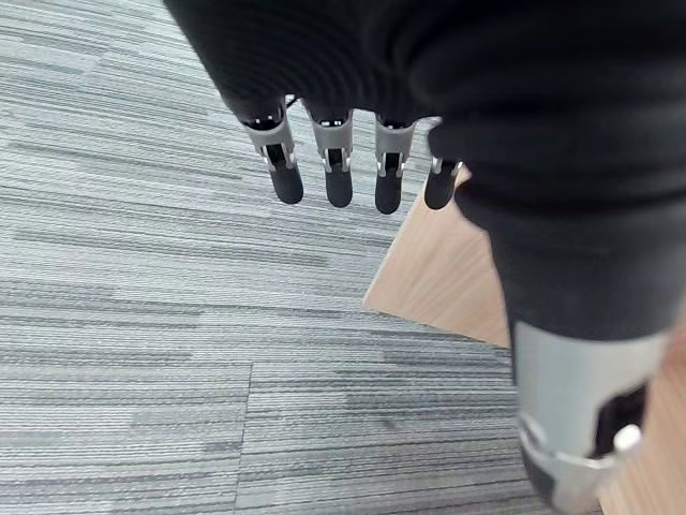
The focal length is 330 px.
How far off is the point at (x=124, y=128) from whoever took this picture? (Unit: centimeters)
The camera is 64.6 centimeters from the point at (x=124, y=128).
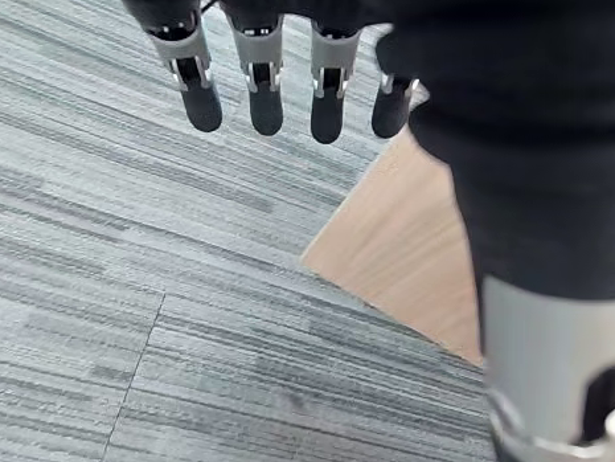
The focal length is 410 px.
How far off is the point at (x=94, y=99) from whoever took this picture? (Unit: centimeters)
The camera is 61.3 centimeters from the point at (x=94, y=99).
